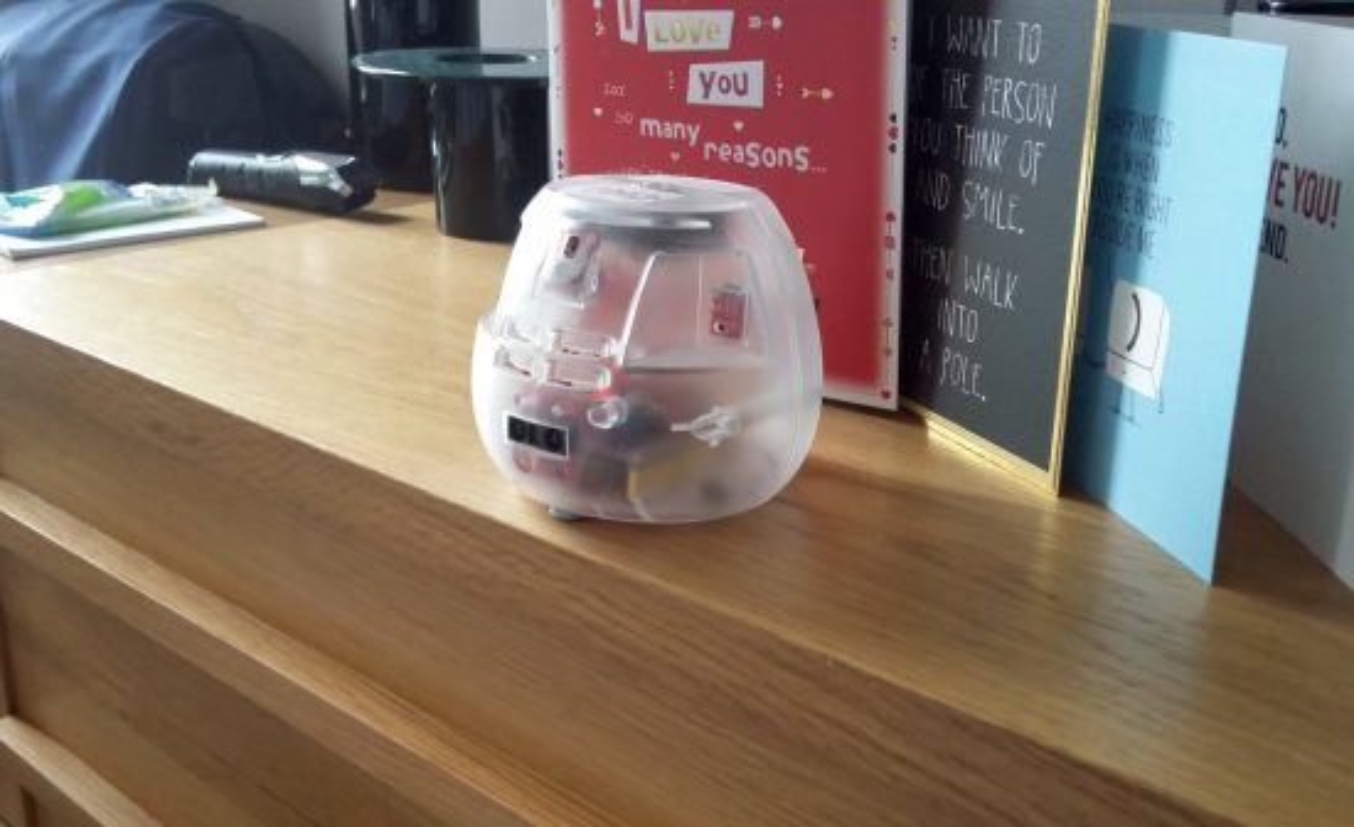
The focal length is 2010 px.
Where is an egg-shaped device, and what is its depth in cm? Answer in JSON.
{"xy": [651, 350], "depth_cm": 72.0}
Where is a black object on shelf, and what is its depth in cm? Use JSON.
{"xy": [478, 131], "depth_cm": 109.8}
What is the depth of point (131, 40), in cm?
150.4
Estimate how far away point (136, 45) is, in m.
1.491
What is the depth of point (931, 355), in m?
0.818
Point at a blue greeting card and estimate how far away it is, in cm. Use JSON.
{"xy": [1170, 279], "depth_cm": 69.7}
